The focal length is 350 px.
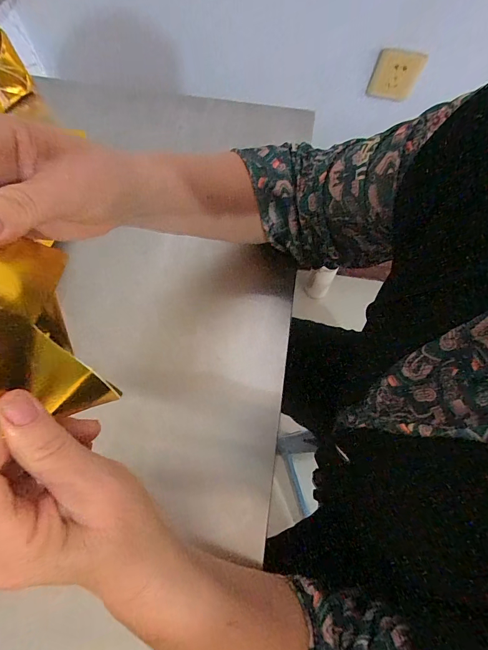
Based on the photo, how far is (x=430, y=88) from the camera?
27.34 inches

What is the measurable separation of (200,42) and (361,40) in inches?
11.69

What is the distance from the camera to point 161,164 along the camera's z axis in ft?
0.83

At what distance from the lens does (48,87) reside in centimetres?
51.2

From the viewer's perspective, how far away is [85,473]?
6.42 inches

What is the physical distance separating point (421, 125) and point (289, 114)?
32.9 centimetres

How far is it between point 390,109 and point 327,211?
22.85 inches

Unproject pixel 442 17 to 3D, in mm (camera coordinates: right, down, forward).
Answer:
(342, -528, 606)

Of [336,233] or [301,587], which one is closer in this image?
[301,587]

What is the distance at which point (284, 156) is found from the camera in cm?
34.1

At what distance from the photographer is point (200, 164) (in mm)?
292

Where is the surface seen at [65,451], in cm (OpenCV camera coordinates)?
(-8.2, 5.8, 16.1)

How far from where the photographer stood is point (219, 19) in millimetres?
616

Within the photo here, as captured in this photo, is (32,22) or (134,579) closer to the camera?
(134,579)

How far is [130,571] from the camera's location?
180mm

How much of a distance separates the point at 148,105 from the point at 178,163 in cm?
30.4

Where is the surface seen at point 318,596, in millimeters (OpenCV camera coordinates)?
(53, 194, 252)

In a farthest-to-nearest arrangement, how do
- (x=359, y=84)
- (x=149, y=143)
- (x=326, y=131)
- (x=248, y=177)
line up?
(x=326, y=131) → (x=359, y=84) → (x=149, y=143) → (x=248, y=177)

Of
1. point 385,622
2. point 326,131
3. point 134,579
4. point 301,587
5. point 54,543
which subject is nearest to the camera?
point 54,543

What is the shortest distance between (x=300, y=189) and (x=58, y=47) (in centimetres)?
74.4

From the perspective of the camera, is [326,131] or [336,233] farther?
[326,131]

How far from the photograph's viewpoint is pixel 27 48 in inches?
28.35

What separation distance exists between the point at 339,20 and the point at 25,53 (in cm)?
63.0
